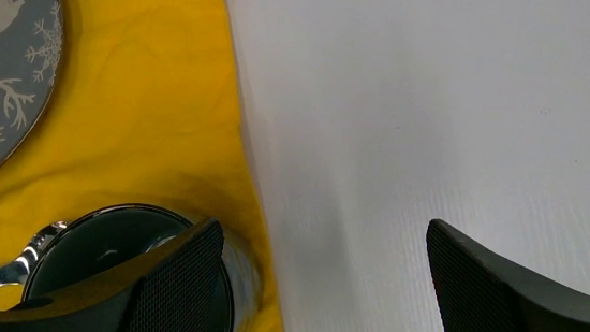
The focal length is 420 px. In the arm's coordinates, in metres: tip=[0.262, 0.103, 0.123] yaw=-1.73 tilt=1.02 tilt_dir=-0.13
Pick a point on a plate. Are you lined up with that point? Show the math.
Plate: pixel (24, 20)
Spot straight below the gripper: (333, 235)
Error right in the picture ≈ -0.197 m
Error up in the picture ≈ 0.134 m
Picture right, in the arm's axes = (cos(yaw), sin(yaw)) = (cos(-1.73), sin(-1.73)) = (-0.159, -0.987)
Picture up, in the arm's axes = (-sin(yaw), cos(yaw)) = (0.987, -0.159)
Move = error right × picture right + error up × picture up = -0.197 × (-0.159, -0.987) + 0.134 × (0.987, -0.159) = (0.164, 0.173) m
New position = tip + move = (0.262, 0.103) + (0.164, 0.173) = (0.426, 0.276) m
Distance to move = √(0.164² + 0.173²) = 0.238 m
Lined up (within 0.02 m)? 0.238 ≥ 0.02, so no
